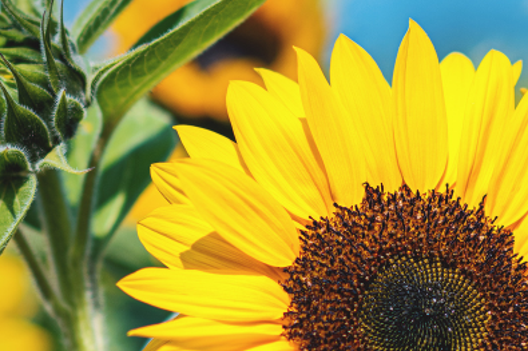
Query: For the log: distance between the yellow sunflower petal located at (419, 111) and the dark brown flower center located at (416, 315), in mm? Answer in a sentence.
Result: I'd say 55 millimeters.
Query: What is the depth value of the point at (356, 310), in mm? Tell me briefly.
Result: 362 millimeters or so.
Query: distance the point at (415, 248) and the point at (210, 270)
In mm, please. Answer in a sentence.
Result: It comes to 58 millimeters.
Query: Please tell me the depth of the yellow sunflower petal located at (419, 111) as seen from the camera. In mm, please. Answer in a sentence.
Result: It's 345 millimeters away.
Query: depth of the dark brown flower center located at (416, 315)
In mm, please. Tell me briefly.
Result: About 365 millimeters.
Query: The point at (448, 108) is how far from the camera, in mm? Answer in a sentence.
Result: Its depth is about 353 millimeters.
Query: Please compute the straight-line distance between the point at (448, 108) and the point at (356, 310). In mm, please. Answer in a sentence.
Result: It comes to 58 millimeters.
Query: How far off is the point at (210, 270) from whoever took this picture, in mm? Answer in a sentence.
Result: It's 343 millimeters away.
